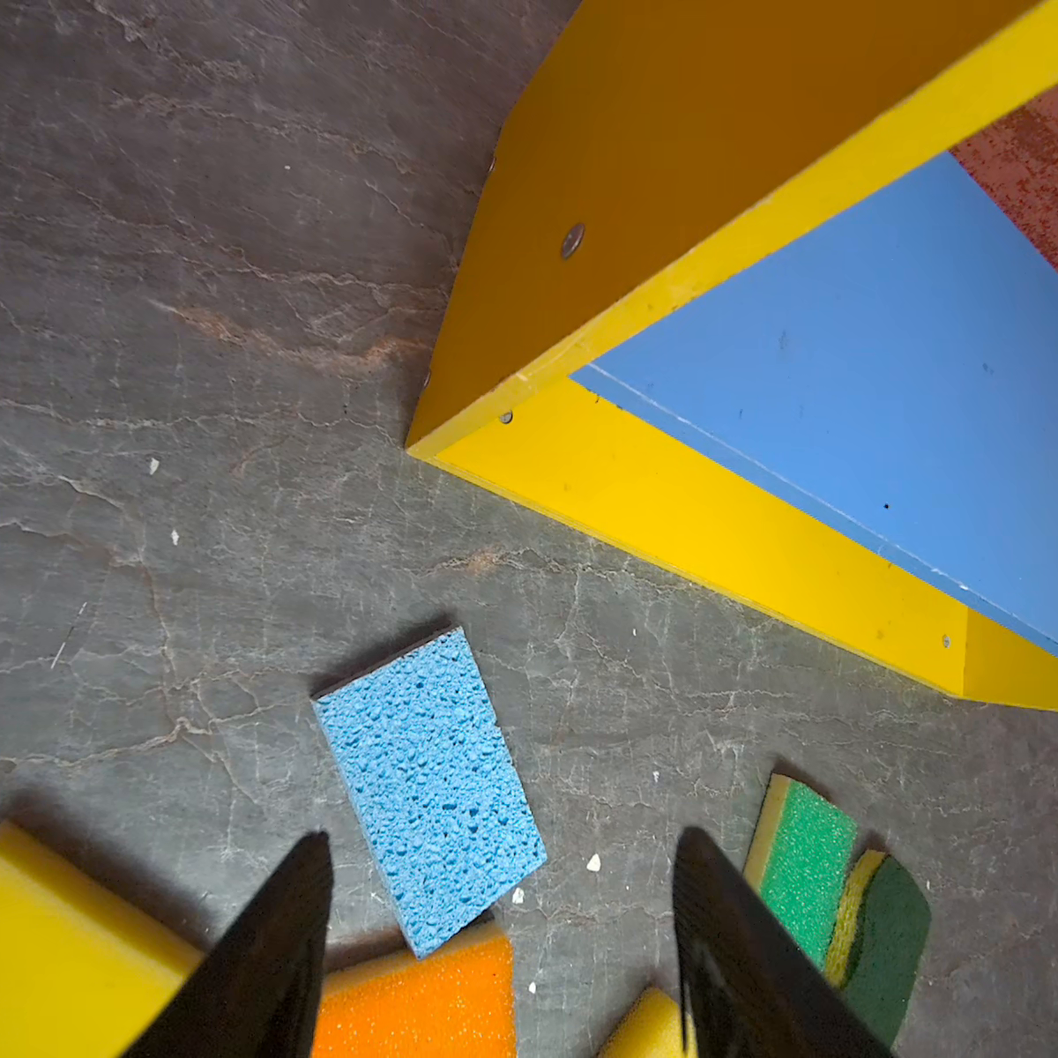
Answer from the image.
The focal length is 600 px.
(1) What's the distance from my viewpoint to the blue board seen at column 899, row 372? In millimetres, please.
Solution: around 258 millimetres
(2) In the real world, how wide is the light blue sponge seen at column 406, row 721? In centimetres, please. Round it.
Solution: around 8 centimetres
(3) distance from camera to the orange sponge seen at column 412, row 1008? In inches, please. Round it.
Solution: around 10 inches
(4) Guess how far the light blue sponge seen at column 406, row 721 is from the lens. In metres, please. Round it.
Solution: around 0.28 metres
